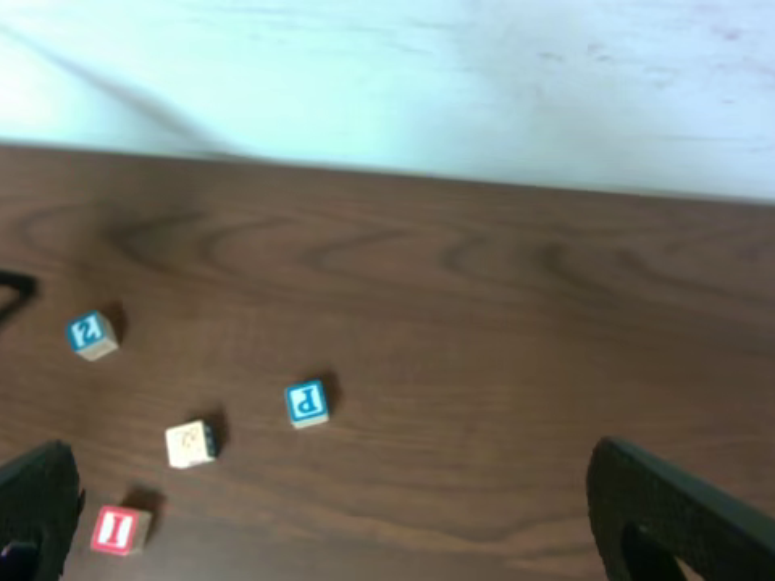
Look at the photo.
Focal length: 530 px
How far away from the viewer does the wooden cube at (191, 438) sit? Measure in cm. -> 42.3 centimetres
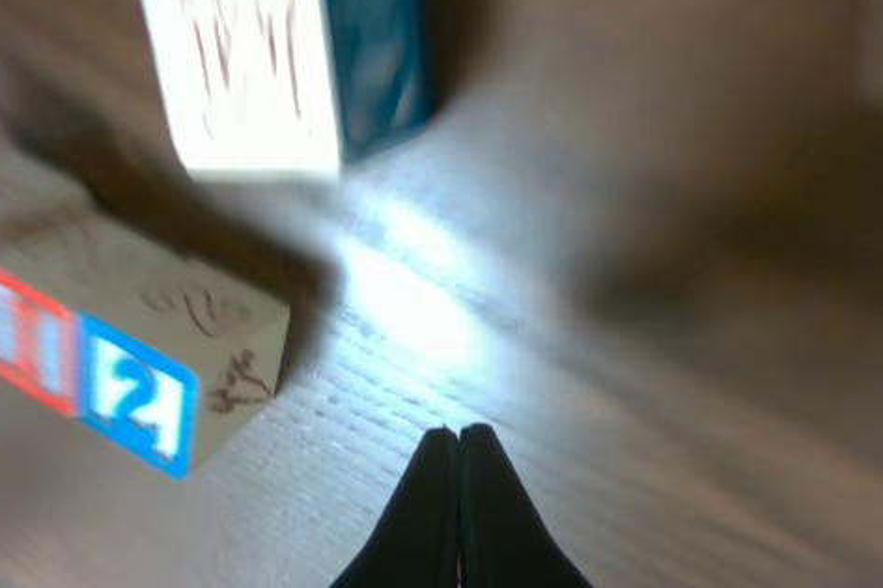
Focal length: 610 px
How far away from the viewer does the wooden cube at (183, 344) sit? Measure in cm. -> 11.8 centimetres
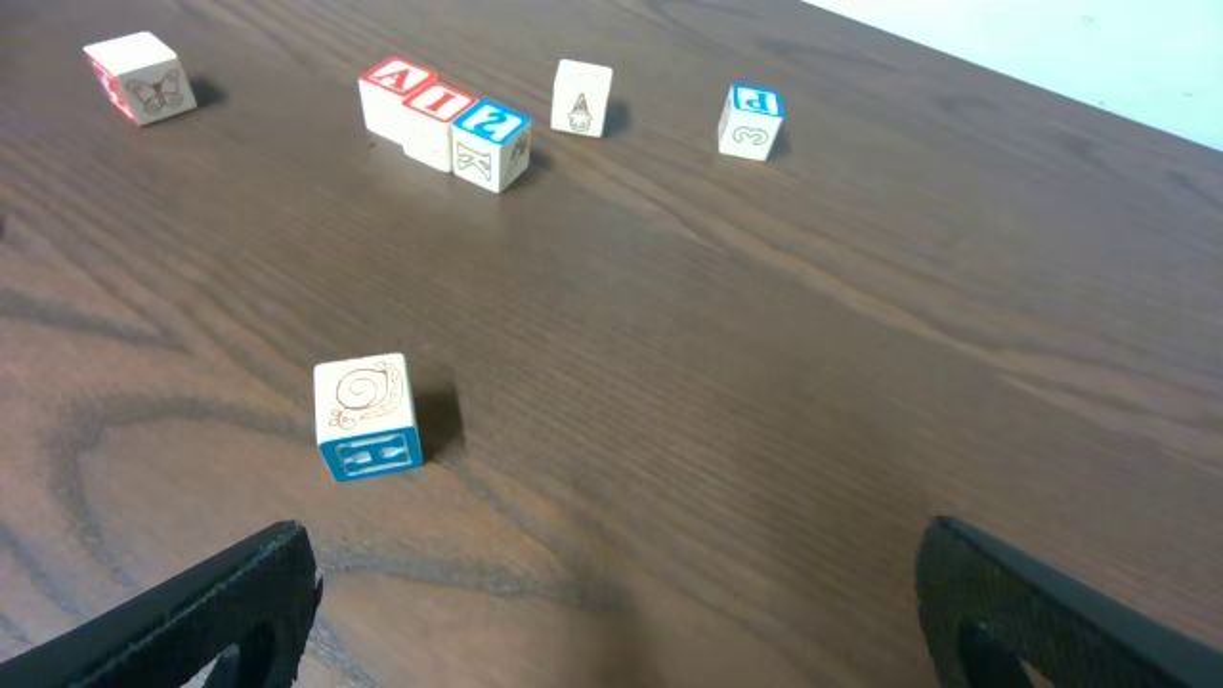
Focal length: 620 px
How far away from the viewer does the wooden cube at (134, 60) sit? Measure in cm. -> 29.8 centimetres
